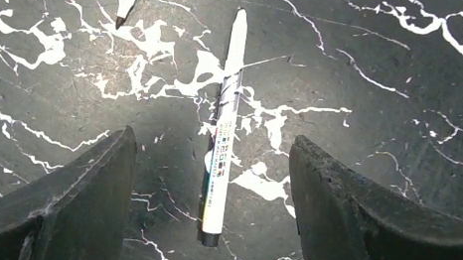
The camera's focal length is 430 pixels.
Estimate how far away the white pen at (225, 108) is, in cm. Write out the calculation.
Real size ≈ 12.8 cm
Endpoints: (207, 245), (238, 11)
Apparent size = √((238 − 207)² + (245 − 11)²) = 236 px
Depth = focal length × real size ÷ apparent size = 430 × 12.8 ÷ 236 = 23.3 cm
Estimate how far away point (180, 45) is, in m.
0.236
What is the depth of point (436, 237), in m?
0.064
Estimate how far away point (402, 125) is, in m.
0.258
